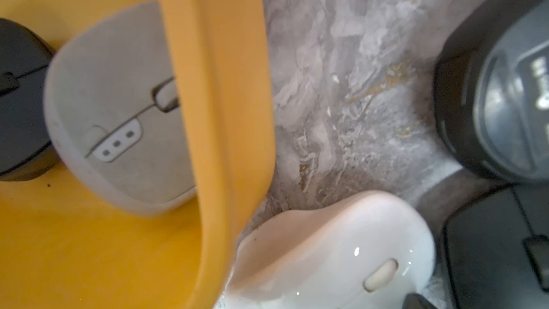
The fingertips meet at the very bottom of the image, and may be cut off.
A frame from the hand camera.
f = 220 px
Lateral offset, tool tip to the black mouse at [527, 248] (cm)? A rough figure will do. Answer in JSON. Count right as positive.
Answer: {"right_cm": 8}
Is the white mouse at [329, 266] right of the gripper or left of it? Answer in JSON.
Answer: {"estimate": "right"}
